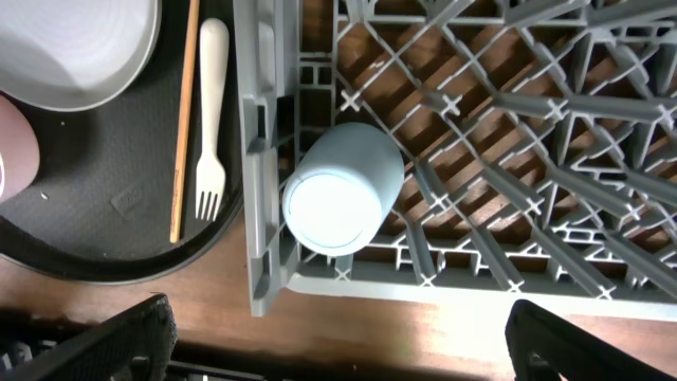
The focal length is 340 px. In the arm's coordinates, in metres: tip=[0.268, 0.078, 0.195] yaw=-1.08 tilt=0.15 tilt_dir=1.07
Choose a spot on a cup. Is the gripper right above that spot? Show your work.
Cup: pixel (344, 185)
Spot straight below the gripper: (350, 203)
Offset right in the image: about -0.004 m
Offset up in the image: about 0.010 m
Image right, in the arm's axes = (cos(yaw), sin(yaw)) = (cos(-1.08), sin(-1.08)) = (0.471, -0.882)
Image up, in the arm's axes = (-sin(yaw), cos(yaw)) = (0.882, 0.471)
Move = offset right * image right + offset up * image up = -0.004 * (0.471, -0.882) + 0.010 * (0.882, 0.471) = (0.007, 0.008) m
Target = tip + move = (0.268, 0.078) + (0.007, 0.008) = (0.275, 0.086) m
Distance to move = sqrt(0.007^2 + 0.008^2) = 0.011 m
Lined up (within 0.02 m)? 0.011 < 0.02, so yes
